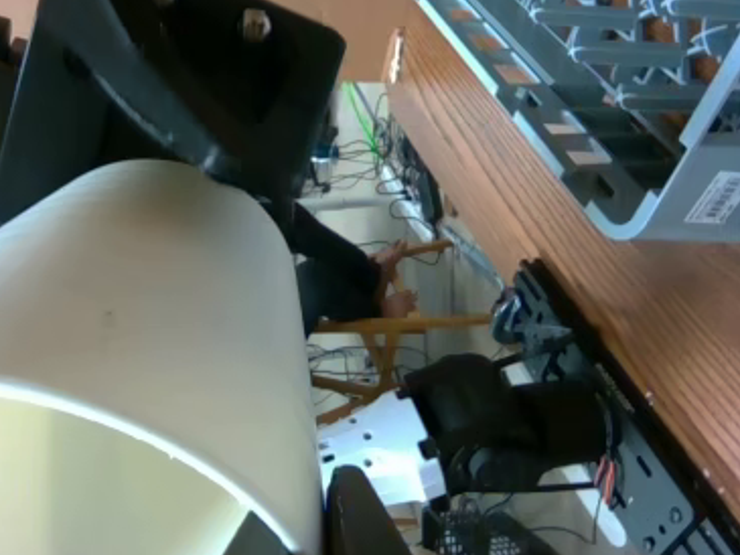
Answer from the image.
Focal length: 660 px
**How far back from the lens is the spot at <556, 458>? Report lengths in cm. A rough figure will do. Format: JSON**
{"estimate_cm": 48}

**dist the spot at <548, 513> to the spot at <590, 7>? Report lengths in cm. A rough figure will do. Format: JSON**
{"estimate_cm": 184}

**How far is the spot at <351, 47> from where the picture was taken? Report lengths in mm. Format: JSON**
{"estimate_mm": 864}

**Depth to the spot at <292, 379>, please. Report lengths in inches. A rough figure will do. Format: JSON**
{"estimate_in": 3}

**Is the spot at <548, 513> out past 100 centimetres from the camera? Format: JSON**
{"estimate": true}

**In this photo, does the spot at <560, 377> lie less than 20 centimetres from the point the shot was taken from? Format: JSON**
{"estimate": false}

